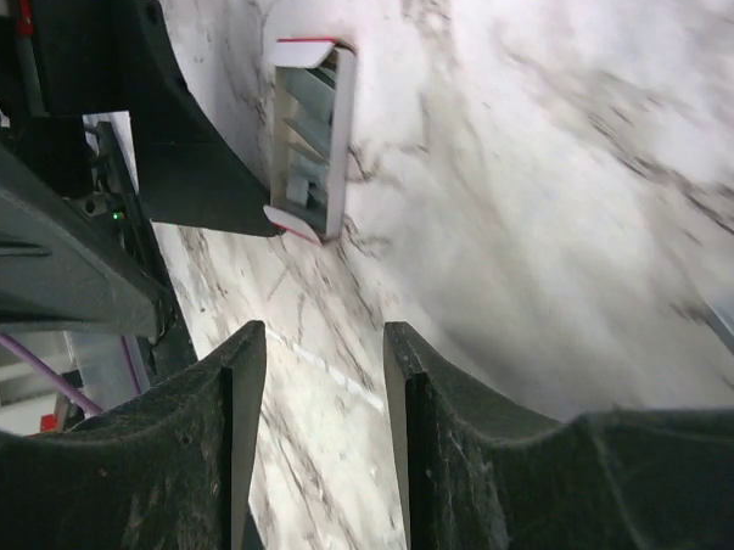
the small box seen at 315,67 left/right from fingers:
0.3 cm to the left
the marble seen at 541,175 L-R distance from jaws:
5.7 cm to the right
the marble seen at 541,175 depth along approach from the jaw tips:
1.5 cm
